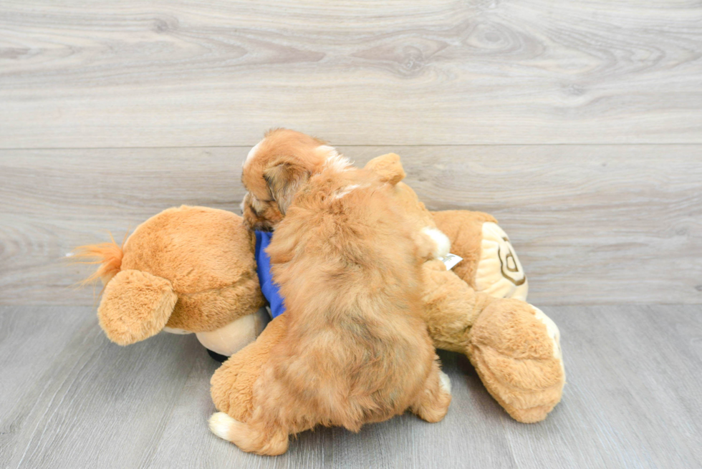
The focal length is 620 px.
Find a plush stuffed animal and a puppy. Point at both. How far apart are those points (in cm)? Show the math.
Plush stuffed animal: at (231, 301), depth ≈ 55.9 cm
Puppy: at (336, 299), depth ≈ 46.5 cm
Difference in the image plane ≈ 9.8 cm
Depth difference = 55.9 − 46.5 = 9.4 cm
Total distance = √(difference in the image plane² + depth difference²) = √(9.8² + 9.4²) = 13.6 cm
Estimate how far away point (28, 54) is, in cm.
62.2
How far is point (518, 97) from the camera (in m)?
0.632
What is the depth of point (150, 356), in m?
0.640
